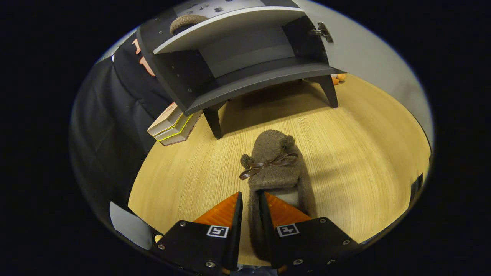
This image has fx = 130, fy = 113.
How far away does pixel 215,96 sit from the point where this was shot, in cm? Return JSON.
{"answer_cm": 22.5}

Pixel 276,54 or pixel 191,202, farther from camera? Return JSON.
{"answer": "pixel 276,54"}

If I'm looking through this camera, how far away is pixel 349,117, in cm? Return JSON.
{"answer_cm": 20.2}

